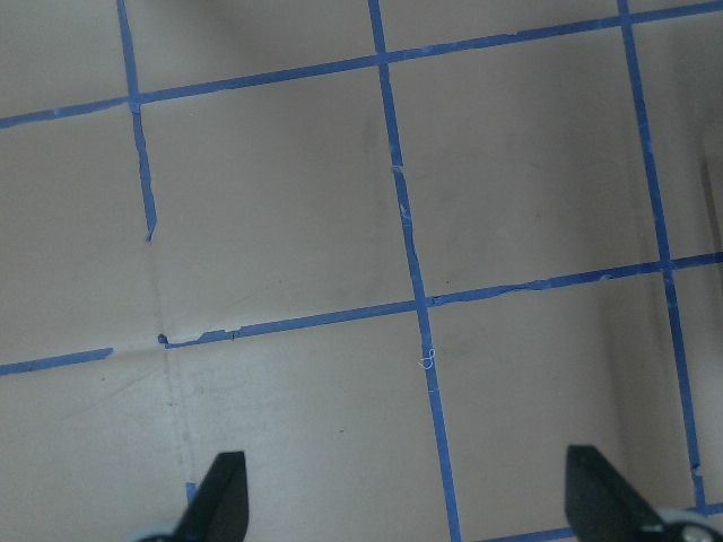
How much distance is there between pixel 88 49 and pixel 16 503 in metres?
0.450

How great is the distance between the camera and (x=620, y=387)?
0.501 metres

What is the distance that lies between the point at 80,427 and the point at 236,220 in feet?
0.827

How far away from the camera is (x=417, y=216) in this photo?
1.656 ft

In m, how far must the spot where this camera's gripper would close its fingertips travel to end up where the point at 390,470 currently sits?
0.370

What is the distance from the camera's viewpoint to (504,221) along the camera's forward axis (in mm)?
503

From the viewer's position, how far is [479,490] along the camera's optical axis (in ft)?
1.651

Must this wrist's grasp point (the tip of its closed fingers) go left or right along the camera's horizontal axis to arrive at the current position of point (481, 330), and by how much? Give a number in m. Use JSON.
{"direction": "right", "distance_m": 0.101}

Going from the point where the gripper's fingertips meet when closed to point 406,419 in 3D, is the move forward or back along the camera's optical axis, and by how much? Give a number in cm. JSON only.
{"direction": "forward", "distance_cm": 34.4}

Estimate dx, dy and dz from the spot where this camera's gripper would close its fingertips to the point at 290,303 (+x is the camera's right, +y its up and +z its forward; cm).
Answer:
(-8.2, 2.7, 34.6)

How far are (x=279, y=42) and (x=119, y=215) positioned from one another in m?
0.228

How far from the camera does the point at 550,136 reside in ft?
1.650

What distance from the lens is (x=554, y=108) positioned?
50.3 cm

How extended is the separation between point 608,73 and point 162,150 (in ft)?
1.428

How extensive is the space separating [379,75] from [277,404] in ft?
1.091

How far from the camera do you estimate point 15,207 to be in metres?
0.511

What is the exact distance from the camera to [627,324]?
501 millimetres

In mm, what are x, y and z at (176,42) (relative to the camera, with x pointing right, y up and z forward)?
(-181, 222, 508)

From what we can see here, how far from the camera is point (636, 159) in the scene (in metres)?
0.502

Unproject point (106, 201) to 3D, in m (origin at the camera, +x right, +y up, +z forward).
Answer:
(-0.249, 0.067, 0.509)

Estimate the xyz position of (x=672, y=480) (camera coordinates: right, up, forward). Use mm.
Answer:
(296, -201, 500)

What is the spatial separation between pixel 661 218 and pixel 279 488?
0.448 meters
